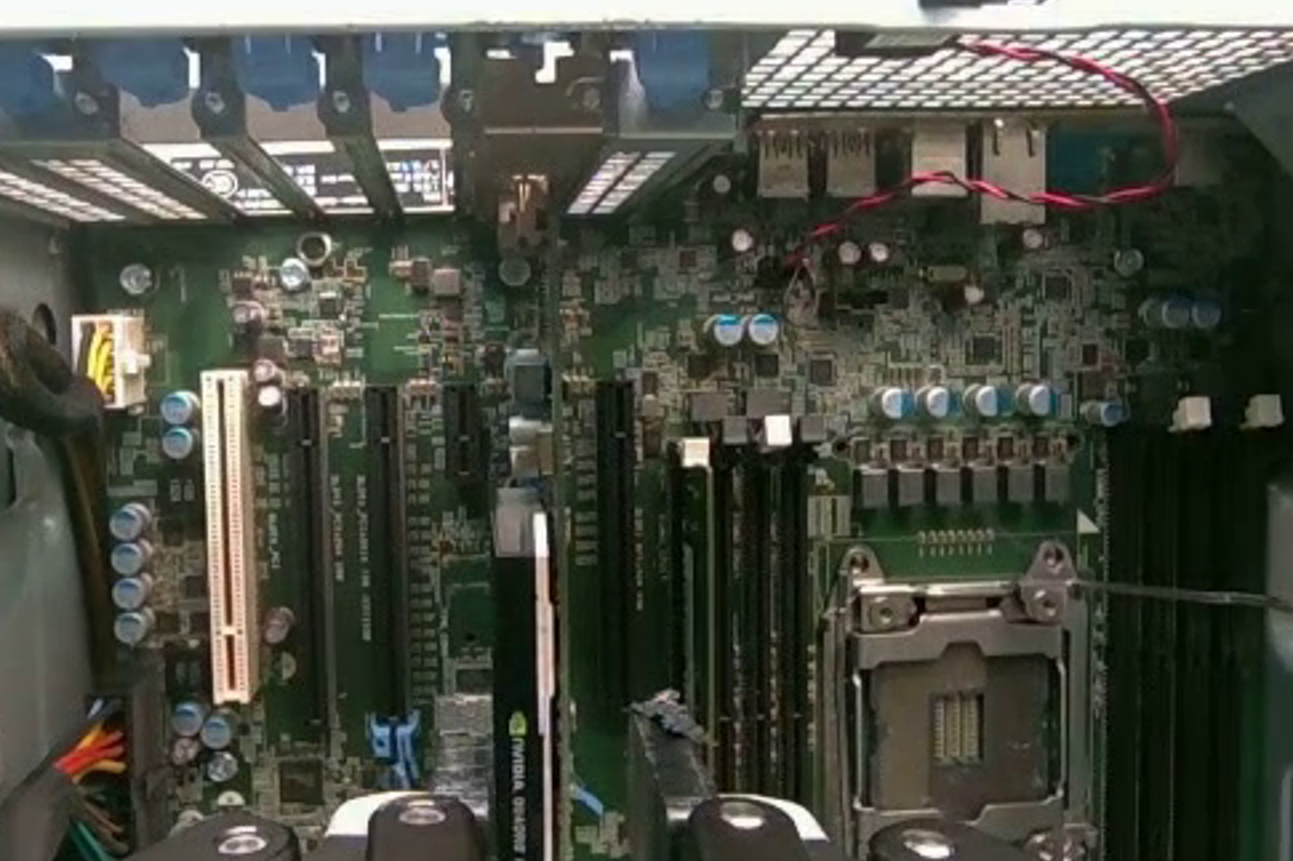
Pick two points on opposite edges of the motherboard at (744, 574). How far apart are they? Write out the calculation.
Physical size ~ 27.8 cm
Edge pixels: (139, 652), (1139, 524)
Size in the image = sqrt((1139 - 139)**2 + (652 - 524)**2) = 1008 px
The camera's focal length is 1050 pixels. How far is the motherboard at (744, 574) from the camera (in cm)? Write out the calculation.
Depth = focal length * physical size / size in the image = 1050 * 27.8 / 1008 = 29.0 cm
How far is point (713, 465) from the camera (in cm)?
27.4
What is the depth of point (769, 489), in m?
0.283
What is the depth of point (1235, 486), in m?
0.291
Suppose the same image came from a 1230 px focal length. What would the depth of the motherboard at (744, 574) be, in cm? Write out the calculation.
Depth = focal length * physical size / size in the image = 1230 * 27.8 / 1008 = 33.9 cm
